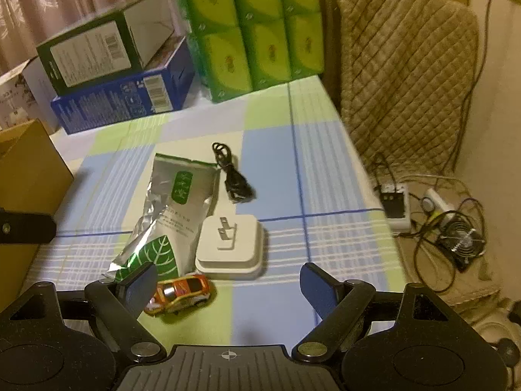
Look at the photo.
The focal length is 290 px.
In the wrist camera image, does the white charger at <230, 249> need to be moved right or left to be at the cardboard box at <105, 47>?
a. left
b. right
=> a
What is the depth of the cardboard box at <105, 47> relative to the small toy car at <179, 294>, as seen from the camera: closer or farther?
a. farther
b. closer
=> a
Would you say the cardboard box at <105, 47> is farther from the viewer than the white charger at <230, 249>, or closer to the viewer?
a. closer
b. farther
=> b
